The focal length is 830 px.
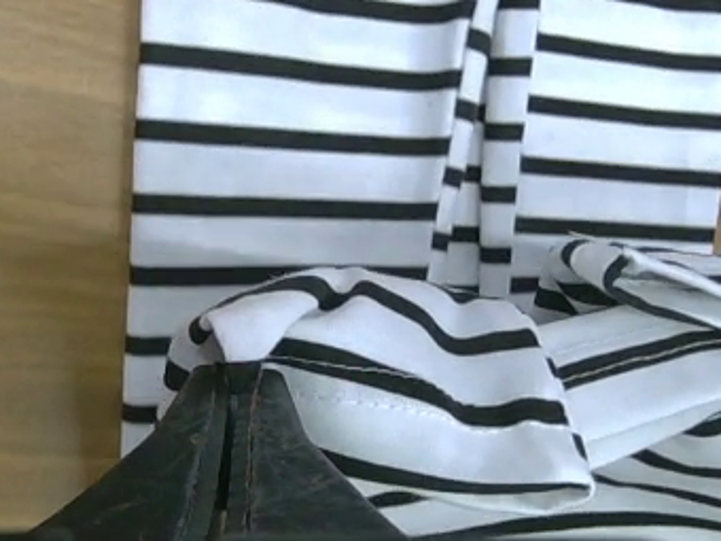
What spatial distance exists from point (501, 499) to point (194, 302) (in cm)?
10.2

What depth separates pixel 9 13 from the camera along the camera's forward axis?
0.642ft

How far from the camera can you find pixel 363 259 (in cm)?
24.3

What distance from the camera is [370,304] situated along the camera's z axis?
0.16 meters

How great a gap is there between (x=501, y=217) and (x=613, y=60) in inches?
2.54

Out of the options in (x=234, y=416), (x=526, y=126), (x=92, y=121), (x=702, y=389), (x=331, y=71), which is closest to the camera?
(x=234, y=416)

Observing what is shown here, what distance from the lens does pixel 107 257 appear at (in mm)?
214

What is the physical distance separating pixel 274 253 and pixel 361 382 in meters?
0.09

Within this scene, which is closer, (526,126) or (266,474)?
(266,474)

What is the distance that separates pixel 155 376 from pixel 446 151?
10.6 centimetres

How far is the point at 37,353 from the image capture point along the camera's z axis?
210 mm

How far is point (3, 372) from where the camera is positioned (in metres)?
0.21

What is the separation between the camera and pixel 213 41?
0.710 feet

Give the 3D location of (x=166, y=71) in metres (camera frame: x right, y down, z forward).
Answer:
(-0.050, -0.052, 0.212)

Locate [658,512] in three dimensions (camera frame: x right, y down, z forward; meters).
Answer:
(0.081, 0.067, 0.235)

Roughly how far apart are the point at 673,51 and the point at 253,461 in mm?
237

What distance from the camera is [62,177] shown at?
206 millimetres

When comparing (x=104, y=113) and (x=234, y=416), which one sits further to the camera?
(x=104, y=113)

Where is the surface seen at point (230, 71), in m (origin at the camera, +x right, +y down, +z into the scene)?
(-0.035, -0.053, 0.220)

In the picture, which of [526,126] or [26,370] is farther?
[526,126]

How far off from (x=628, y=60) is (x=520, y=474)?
0.16 m

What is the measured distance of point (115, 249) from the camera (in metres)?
0.21

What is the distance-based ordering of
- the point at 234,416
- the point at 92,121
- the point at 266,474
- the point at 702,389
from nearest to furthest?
the point at 266,474 → the point at 234,416 → the point at 702,389 → the point at 92,121
